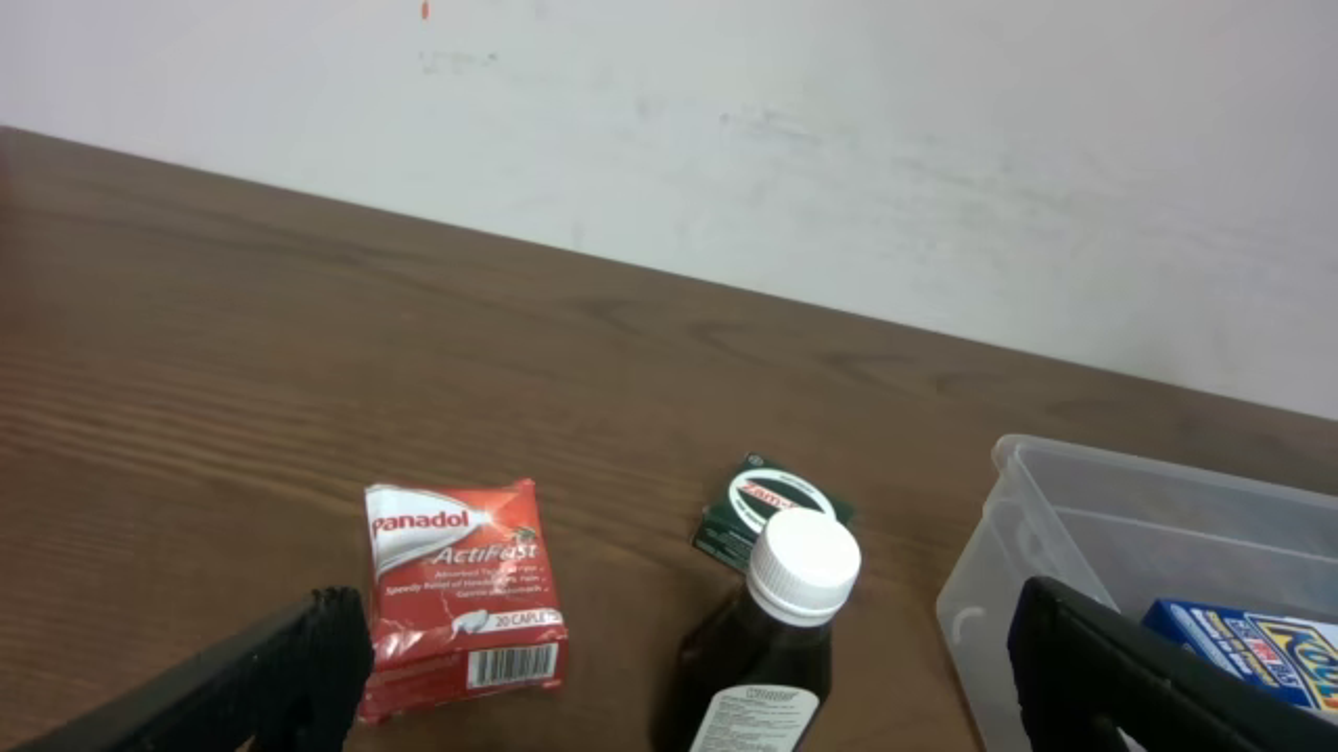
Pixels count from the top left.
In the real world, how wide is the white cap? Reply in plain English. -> Something like 1.1 inches.
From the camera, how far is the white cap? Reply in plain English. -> Approximately 7.7 inches.
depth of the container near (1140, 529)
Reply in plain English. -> About 12.3 inches from the camera.
